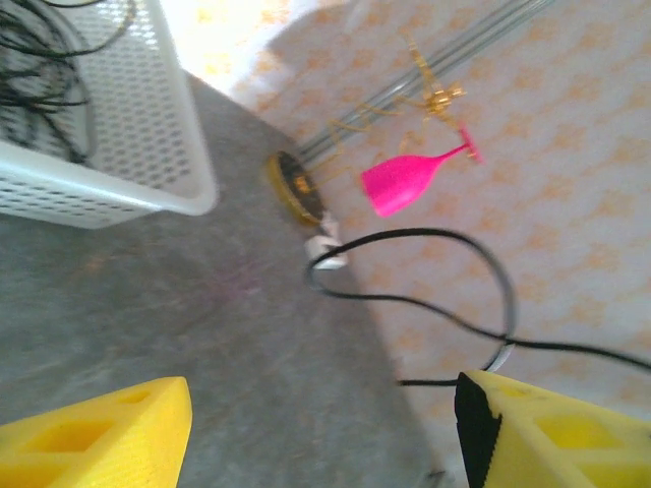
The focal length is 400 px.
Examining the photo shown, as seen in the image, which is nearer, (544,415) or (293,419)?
(544,415)

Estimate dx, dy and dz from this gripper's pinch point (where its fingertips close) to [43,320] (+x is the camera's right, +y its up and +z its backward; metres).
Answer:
(-0.191, -0.017, -0.177)

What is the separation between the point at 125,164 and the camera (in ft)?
1.159

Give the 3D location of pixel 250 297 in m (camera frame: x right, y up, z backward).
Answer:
(-0.085, -0.063, -0.485)

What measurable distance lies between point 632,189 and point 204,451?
2.469 feet

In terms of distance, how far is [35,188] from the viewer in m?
0.243

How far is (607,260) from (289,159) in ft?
1.916

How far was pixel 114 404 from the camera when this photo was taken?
0.249 ft

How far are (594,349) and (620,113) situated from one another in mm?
407

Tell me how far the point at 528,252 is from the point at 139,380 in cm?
67.5

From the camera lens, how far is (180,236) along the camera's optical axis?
430 mm

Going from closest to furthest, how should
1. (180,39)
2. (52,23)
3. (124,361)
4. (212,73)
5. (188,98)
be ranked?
1. (124,361)
2. (188,98)
3. (52,23)
4. (180,39)
5. (212,73)

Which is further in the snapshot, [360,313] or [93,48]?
[360,313]

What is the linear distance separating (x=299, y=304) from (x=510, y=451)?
0.515 metres

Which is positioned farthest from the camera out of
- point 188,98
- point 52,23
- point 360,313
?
point 360,313

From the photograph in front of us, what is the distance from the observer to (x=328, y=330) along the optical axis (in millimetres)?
609

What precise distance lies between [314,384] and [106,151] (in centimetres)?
35.7

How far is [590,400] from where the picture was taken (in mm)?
662

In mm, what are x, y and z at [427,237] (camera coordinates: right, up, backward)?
(219, 16, -817)

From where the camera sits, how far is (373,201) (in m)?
0.615

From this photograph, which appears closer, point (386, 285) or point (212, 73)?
point (212, 73)

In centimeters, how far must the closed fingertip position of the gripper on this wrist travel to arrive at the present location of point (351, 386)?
52.4

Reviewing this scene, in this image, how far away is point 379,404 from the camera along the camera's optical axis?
0.640 metres

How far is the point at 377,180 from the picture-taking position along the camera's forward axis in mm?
612

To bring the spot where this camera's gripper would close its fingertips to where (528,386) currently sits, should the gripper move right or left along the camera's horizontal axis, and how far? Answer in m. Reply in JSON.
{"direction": "right", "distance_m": 0.040}

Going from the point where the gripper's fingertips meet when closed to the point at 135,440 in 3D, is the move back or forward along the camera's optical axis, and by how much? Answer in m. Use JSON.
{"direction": "back", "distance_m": 0.027}

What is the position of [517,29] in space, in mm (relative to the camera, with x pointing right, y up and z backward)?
(385, 421, -776)
